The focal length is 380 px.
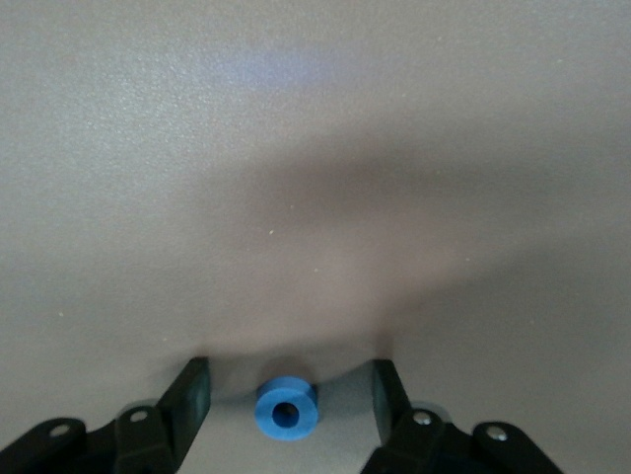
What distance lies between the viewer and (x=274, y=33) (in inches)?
4.86

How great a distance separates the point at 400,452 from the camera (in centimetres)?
9.2

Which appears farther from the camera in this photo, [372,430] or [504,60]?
[372,430]

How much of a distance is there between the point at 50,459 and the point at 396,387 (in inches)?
3.94

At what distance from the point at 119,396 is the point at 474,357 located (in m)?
0.145

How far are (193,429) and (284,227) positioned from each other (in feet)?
0.263

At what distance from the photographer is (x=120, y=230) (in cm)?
14.0

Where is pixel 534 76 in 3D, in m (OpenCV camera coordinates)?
(0.072, -0.053, 0.125)

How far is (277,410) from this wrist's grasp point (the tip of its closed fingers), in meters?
0.015

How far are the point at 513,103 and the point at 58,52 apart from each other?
15.3 centimetres

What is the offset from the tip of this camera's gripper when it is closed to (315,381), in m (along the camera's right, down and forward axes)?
(0.010, -0.002, -0.011)

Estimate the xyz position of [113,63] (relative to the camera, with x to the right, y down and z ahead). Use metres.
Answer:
(-0.068, -0.059, 0.127)

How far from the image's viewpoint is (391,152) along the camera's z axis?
0.432 feet

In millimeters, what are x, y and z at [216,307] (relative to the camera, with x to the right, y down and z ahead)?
(-39, 27, 147)

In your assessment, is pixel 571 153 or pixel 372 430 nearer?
pixel 571 153

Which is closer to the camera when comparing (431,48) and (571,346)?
(431,48)

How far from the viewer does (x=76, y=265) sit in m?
0.144

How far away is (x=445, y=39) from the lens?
0.123 m

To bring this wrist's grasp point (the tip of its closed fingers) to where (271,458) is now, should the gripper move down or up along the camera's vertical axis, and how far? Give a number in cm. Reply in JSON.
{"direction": "down", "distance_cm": 3.5}

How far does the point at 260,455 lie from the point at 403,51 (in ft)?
0.548

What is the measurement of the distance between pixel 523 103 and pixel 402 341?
0.095 metres

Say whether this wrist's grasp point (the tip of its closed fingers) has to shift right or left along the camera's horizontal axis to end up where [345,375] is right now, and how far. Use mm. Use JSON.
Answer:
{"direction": "right", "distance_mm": 22}

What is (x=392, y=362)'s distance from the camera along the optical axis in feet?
0.483

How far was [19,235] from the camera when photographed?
14.2 centimetres

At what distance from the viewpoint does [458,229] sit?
0.451 feet
